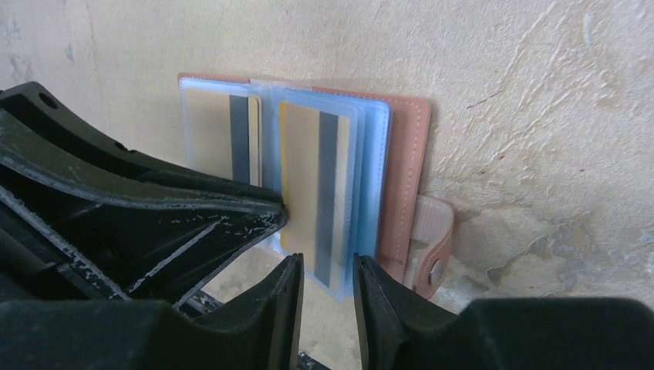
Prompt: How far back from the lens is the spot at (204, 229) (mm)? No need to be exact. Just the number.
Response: 156

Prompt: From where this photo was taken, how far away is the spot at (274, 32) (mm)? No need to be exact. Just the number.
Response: 172

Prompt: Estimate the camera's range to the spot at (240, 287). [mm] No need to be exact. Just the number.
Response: 245

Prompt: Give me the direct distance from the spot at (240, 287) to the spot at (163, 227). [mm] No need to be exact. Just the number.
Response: 113

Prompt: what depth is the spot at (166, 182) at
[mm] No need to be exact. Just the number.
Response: 153

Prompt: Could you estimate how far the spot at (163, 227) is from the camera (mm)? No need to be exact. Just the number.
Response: 146

